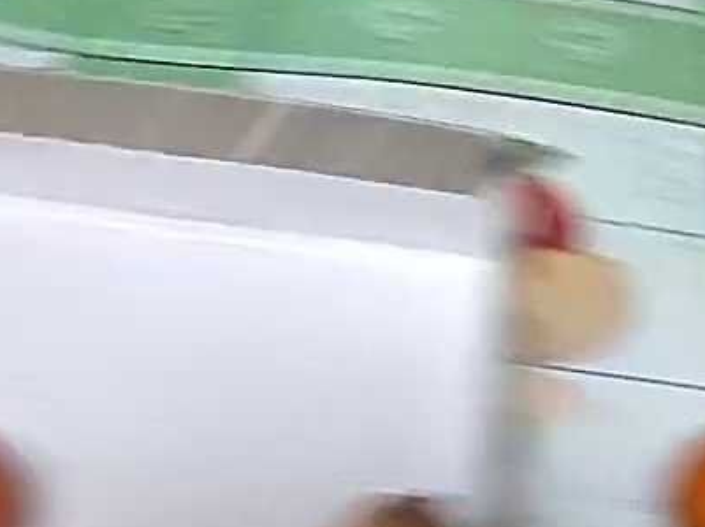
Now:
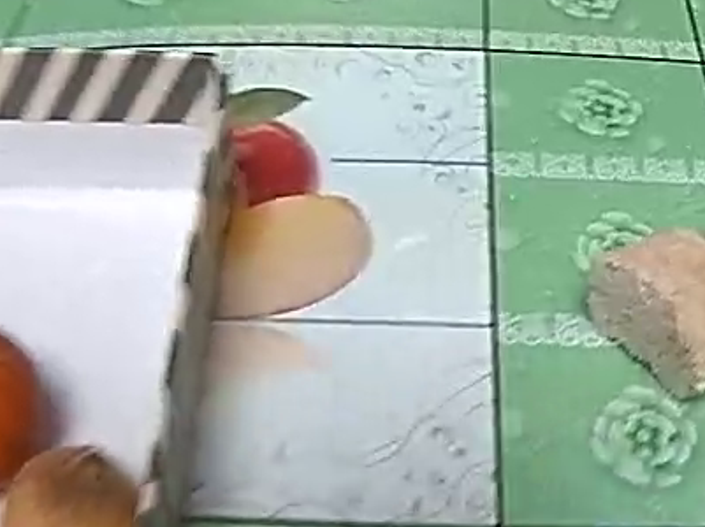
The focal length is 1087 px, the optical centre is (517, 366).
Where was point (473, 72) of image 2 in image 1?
out of view
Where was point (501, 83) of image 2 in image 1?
out of view
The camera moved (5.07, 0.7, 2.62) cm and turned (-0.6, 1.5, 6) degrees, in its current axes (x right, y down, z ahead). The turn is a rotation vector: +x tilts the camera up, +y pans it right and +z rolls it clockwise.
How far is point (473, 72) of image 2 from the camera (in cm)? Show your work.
In image 1: out of view, so can't triangulate
Estimated depth ≈ 27.1 cm
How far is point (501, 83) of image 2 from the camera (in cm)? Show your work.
In image 1: out of view, so can't triangulate
Estimated depth ≈ 26.8 cm
